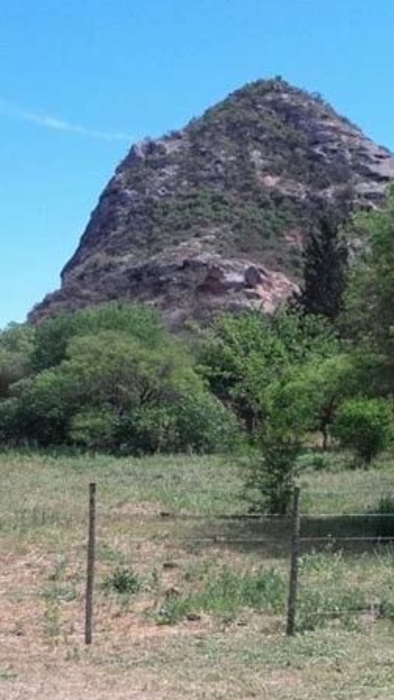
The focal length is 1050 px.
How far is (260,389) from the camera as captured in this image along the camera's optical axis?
21.3 metres

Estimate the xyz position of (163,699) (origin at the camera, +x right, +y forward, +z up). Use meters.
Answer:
(-0.24, 7.36, -2.48)

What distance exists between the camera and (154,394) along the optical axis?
51799 mm

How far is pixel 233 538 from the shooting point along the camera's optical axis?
1790cm

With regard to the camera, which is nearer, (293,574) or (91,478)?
(293,574)

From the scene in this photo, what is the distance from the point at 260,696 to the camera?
743cm

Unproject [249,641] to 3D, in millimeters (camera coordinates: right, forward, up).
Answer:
(476, 9448, -2651)

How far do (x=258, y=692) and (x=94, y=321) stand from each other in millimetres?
52325

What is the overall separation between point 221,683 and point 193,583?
522cm

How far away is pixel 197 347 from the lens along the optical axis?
69.2 metres

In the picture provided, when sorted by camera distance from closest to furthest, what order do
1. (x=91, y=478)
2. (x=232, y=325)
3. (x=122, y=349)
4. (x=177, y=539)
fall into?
(x=177, y=539) < (x=91, y=478) < (x=232, y=325) < (x=122, y=349)

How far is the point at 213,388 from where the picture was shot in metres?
58.4

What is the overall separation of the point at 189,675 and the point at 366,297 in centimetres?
1376

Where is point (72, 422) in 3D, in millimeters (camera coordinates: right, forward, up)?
(-6062, 50942, -3556)

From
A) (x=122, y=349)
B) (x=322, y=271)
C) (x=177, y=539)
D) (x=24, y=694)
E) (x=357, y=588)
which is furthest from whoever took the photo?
(x=322, y=271)

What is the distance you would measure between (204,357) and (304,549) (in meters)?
43.0

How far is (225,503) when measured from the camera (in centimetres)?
2311

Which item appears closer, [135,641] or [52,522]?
[135,641]

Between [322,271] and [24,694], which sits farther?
[322,271]

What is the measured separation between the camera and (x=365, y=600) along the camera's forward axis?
36.3 ft

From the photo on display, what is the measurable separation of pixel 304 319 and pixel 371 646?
47556 mm

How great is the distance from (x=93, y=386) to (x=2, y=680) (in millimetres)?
43356

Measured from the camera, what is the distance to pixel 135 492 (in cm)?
2631
